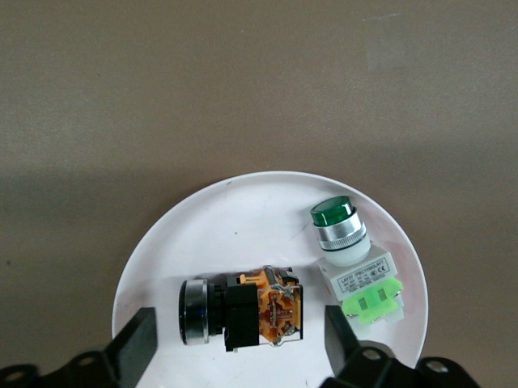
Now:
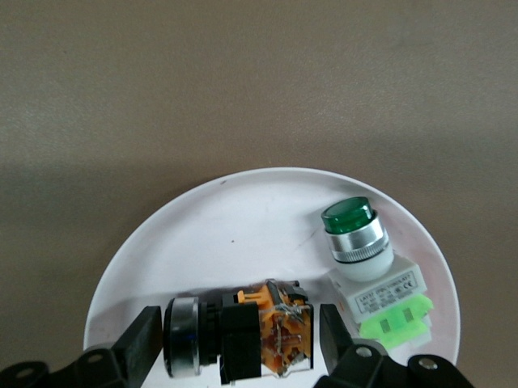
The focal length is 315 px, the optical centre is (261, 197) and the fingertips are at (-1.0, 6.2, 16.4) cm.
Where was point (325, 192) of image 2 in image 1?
[314, 192]
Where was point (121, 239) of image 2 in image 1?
[142, 231]
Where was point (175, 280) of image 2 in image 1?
[187, 266]
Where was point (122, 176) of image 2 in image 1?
[143, 178]
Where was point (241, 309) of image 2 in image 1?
[243, 288]
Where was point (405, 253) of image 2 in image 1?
[381, 243]
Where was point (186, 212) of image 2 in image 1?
[197, 208]
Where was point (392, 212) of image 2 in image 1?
[370, 209]
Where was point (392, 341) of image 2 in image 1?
[369, 317]
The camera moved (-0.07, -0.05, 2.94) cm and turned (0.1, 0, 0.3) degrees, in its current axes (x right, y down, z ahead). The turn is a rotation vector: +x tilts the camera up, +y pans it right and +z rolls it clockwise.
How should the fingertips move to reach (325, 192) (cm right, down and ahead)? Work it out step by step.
Same point in image 1: (314, 192)
Lens distortion: small
Corrected for the turn = (314, 192) rotated by (-0.1, 0, -0.3) degrees = (314, 192)
Shift in x = 314 - 325 = -11 px
Pixels from centre = 314 - 261 = 53 px
Depth = (focal length * move right - pixels from centre * move ahead) / shift = (315 * (-0.07) - 53 * 2.94) / (-11) = (-22.05 - 155.82) / (-11) = -177.87 / (-11) = 16.2 cm
Right of the camera = (x - centre x) * depth / focal length = (325 - 261) * 16.2 / 315 = 3.3 cm
Down from the camera = (y - centre y) * depth / focal length = (192 - 197) * 16.2 / 315 = -0.3 cm
From the fingertips = (right, down, depth) - fingertips = (3.3, -0.3, 16.2) - (-1.0, 6.2, 16.4) = (4.3, -6.5, -0.2) cm
Would the fingertips close on that exact spot? no
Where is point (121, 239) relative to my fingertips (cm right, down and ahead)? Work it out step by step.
Same point in image 1: (142, 231)
Lens distortion: small
Corrected for the turn = (142, 231) rotated by (-0.1, 0, -0.3) degrees = (142, 232)
Shift in x = 142 - 121 = 21 px
Pixels from centre = 142 - 261 = -119 px
Depth = (focal length * move right - pixels from centre * move ahead) / shift = (315 * (-0.07) - (-119) * 2.94) / 21 = (-22.05 - (-349.86)) / 21 = 327.81 / 21 = 15.6 cm
Right of the camera = (x - centre x) * depth / focal length = (121 - 261) * 15.6 / 315 = -6.9 cm
Down from the camera = (y - centre y) * depth / focal length = (239 - 197) * 15.6 / 315 = 2.1 cm
From the fingertips = (right, down, depth) - fingertips = (-6.9, 2.1, 15.6) - (-1.0, 6.2, 16.4) = (-5.9, -4.1, -0.8) cm
Would the fingertips close on that exact spot? no
